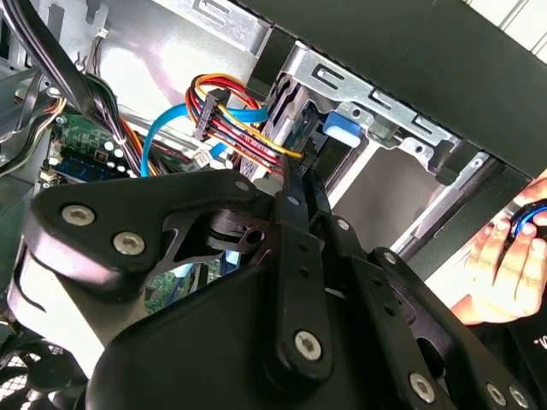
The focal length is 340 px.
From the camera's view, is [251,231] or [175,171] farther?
[175,171]

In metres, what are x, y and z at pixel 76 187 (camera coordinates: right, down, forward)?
(-0.044, -0.003, 0.076)

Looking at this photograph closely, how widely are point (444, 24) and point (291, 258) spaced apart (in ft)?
0.314

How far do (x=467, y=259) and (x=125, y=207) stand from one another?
1.397 ft

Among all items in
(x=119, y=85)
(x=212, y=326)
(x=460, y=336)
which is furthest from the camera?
(x=119, y=85)

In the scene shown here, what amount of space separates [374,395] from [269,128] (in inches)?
6.02

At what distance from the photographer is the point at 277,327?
6.5cm

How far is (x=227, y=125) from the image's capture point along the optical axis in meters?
0.153

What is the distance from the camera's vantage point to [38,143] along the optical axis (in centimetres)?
30.3

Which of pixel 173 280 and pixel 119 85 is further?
pixel 173 280

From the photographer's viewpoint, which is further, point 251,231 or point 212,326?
point 251,231

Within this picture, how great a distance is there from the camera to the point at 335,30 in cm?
11.4

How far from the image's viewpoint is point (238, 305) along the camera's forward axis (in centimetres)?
7.4

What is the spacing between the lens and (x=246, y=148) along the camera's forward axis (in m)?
0.156

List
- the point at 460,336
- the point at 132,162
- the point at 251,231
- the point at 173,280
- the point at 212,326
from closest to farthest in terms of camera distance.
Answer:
the point at 212,326 → the point at 460,336 → the point at 251,231 → the point at 132,162 → the point at 173,280

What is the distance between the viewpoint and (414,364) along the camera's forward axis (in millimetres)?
71

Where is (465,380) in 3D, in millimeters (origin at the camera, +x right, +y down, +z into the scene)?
(47, 44, 82)

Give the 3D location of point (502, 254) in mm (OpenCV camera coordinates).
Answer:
(249, 56, 362)

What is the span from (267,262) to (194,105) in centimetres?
9.6

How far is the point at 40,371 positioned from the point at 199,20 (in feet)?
1.203

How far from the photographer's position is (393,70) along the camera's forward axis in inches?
4.78

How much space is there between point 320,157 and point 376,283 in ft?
0.265

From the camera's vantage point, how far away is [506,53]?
11.9 cm
